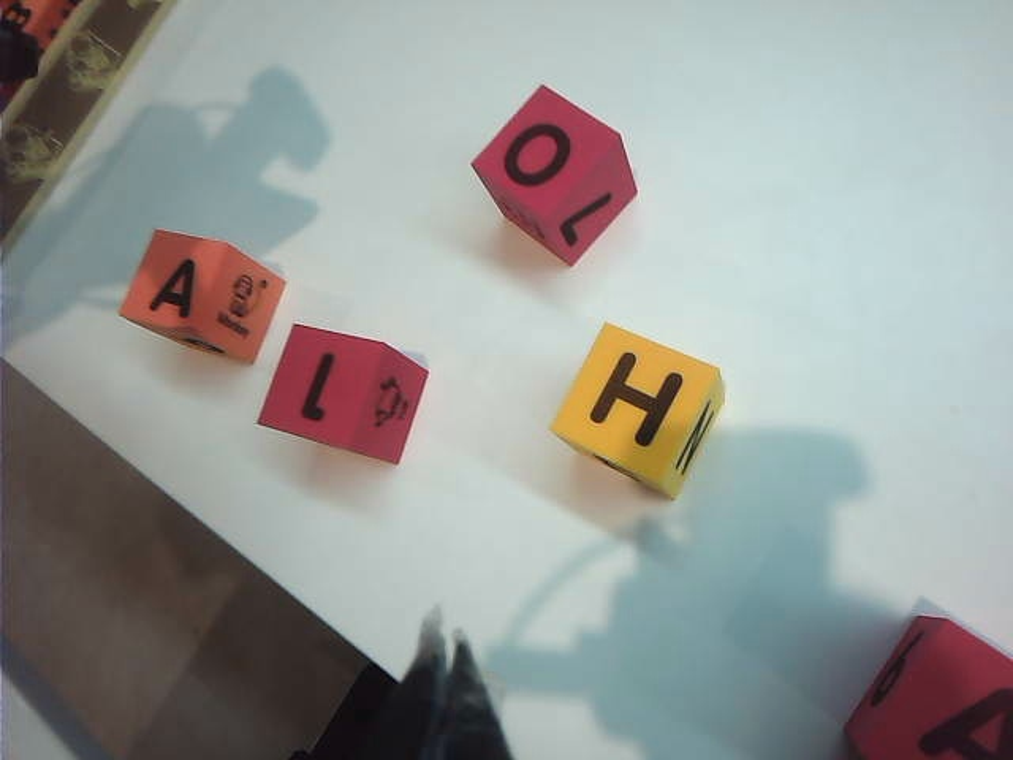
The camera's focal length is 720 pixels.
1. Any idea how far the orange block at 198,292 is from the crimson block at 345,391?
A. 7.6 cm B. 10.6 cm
B
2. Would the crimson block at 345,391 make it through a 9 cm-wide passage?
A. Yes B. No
A
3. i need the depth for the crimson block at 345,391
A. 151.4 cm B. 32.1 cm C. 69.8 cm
B
